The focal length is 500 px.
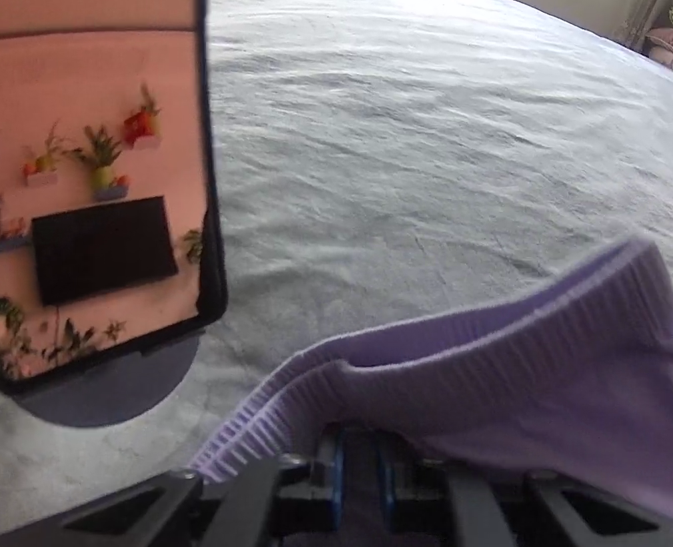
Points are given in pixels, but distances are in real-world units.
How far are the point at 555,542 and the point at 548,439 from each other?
4.0 cm

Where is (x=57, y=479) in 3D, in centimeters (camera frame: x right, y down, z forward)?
(-9.1, 6.4, 13.2)

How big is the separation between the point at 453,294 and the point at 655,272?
124 millimetres

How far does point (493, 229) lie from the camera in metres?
0.274

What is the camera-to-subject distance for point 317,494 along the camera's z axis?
0.092 metres

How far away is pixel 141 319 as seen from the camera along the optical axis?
133 millimetres

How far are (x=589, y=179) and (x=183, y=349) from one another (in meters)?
0.336

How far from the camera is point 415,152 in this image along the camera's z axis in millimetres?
326

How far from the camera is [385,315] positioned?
20.6cm

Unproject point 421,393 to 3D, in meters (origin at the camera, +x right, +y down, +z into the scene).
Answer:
(0.020, 0.028, 0.112)

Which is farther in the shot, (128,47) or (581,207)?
(581,207)

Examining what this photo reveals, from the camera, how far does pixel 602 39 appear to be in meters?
1.178

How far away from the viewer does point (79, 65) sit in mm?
102

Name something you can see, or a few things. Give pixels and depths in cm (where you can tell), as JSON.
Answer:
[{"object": "grey bed sheet", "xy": [428, 117], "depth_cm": 37.5}, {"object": "lilac garment", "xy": [595, 384], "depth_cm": 10.6}, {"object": "phone", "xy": [75, 117], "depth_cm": 10.6}, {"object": "ribbed hem", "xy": [428, 344]}]

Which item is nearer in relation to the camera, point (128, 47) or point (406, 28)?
point (128, 47)

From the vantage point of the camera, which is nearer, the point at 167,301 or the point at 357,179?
the point at 167,301

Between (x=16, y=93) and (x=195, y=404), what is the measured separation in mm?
117

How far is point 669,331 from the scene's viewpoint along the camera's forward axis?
0.103 meters
